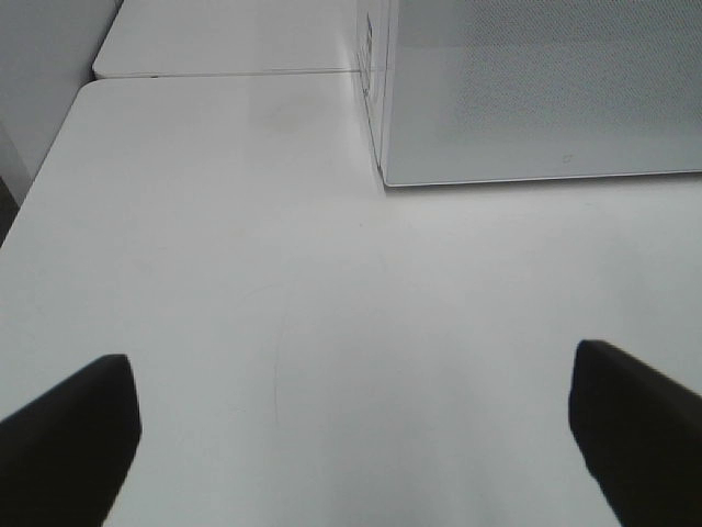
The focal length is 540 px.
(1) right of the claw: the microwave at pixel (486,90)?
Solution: yes
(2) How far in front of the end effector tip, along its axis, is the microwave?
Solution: Roughly 37.9 cm ahead of the tips.
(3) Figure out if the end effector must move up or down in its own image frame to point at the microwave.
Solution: Up, toward the microwave.
